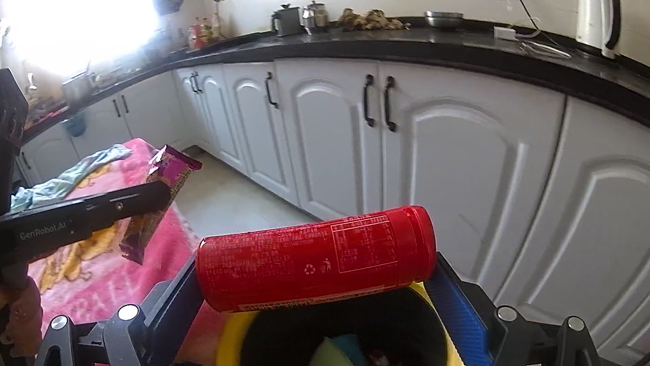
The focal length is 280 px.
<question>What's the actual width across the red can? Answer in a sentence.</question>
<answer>The breadth of the red can is about 3.0 cm.</answer>
